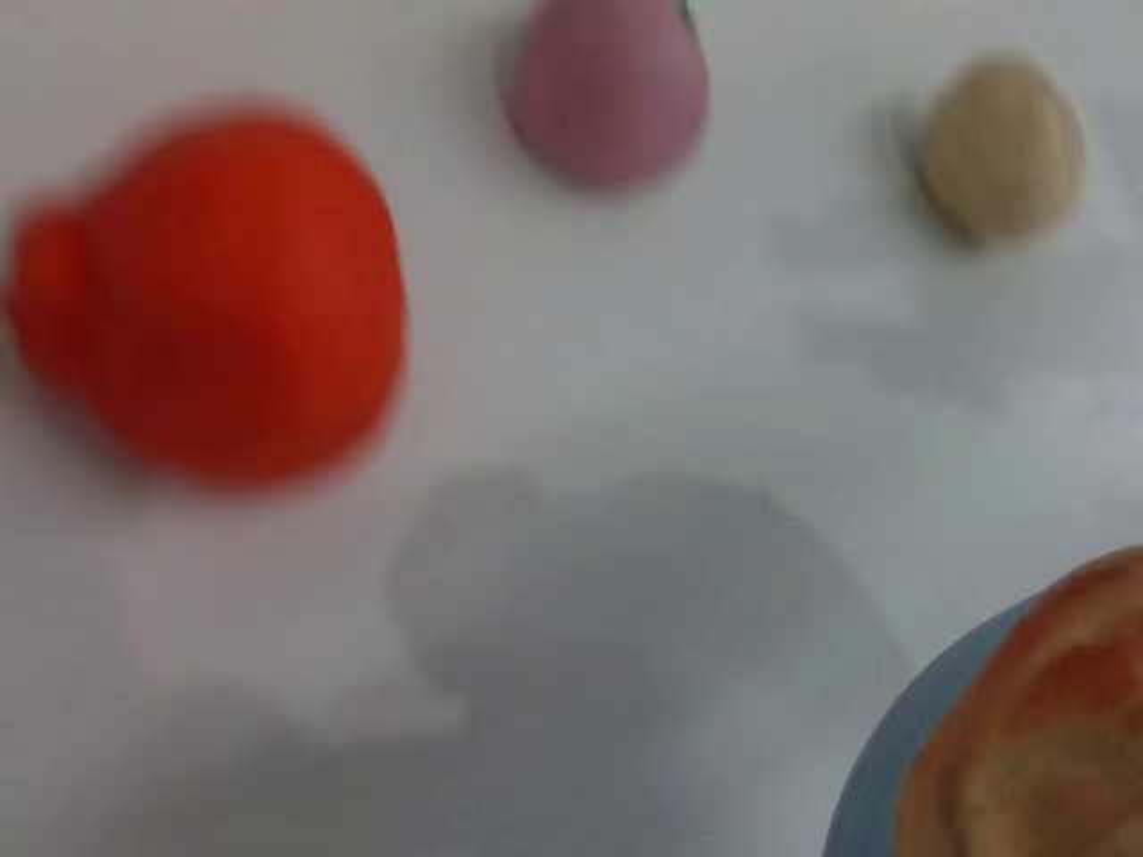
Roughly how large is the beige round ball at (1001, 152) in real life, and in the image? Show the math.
Real span ≈ 6.3 cm
Edge pixels: (944, 95), (1064, 215)
Span in the image = √((1064 − 944)² + (215 − 95)²) = 170 px
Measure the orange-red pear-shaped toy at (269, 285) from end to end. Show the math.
Real span ≈ 8.1 cm
Edge pixels: (71, 397), (390, 217)
Span in the image = √((390 − 71)² + (397 − 217)²) = 366 px
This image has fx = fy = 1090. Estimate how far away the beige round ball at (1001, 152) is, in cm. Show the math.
Depth = focal length × real span / span in the image = 1090 × 6.3 / 170 = 40.4 cm
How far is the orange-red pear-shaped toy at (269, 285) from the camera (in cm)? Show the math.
Depth = focal length × real span / span in the image = 1090 × 8.1 / 366 = 24.1 cm
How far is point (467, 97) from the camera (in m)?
0.343
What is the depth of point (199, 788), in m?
0.241
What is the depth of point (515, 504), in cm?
29.8
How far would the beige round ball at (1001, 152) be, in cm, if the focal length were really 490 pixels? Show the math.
Depth = focal length × real span / span in the image = 490 × 6.3 / 170 = 18.2 cm
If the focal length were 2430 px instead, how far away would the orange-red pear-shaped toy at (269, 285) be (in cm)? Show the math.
Depth = focal length × real span / span in the image = 2430 × 8.1 / 366 = 53.8 cm
